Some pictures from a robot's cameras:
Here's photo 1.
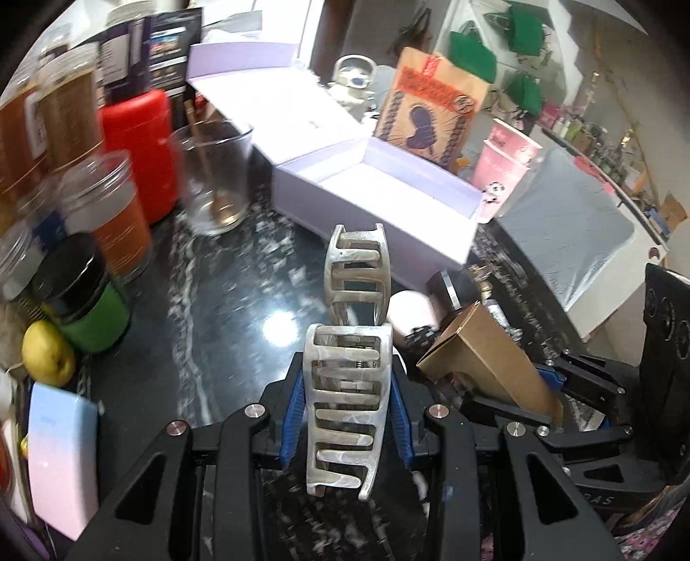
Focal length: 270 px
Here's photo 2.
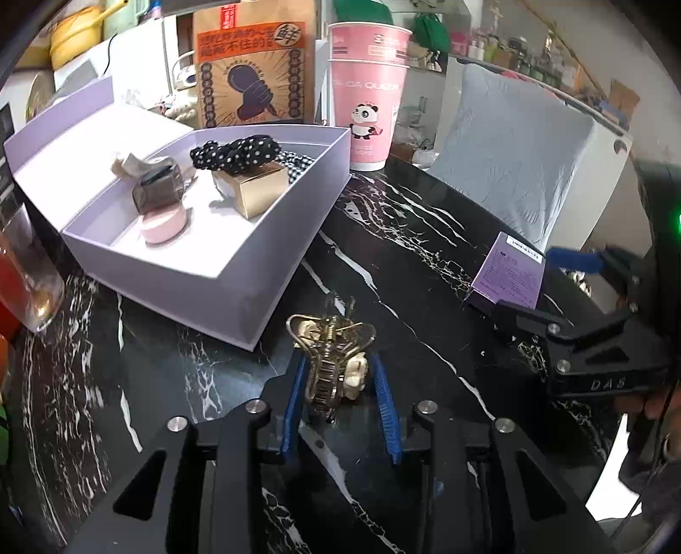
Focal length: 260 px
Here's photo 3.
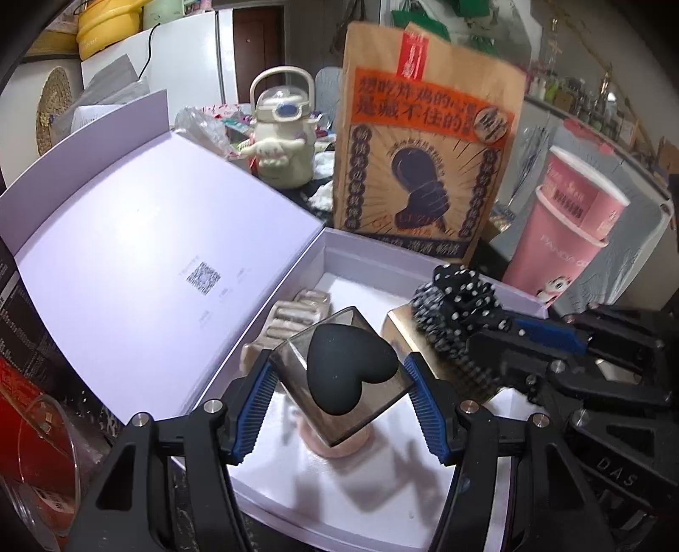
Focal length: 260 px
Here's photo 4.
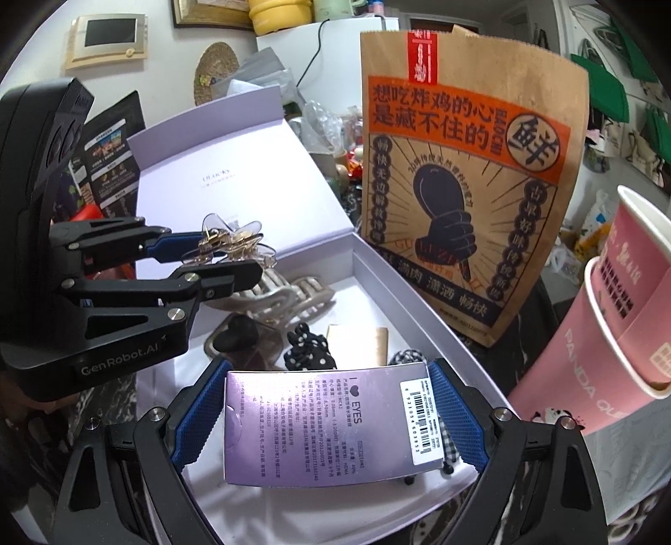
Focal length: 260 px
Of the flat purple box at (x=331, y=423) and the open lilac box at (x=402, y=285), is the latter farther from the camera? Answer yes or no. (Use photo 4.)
yes

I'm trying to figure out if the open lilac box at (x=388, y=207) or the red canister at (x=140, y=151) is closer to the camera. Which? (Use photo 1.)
the red canister

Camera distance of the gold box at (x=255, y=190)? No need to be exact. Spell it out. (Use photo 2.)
twenty centimetres

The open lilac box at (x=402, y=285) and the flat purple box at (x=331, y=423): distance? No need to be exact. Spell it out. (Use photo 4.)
thirteen centimetres

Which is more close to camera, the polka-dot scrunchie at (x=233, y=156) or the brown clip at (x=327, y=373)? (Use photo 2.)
the brown clip

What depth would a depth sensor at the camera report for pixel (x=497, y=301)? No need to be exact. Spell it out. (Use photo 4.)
seventeen centimetres

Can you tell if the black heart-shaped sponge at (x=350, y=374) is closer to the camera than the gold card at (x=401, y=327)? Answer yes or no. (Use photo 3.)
yes

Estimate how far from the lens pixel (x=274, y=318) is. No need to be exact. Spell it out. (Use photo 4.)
twenty-one centimetres

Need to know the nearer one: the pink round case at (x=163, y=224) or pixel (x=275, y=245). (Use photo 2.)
pixel (x=275, y=245)

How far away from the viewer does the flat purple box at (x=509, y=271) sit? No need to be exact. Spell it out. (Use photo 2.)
seventeen centimetres

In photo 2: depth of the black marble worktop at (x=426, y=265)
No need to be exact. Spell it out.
nineteen centimetres

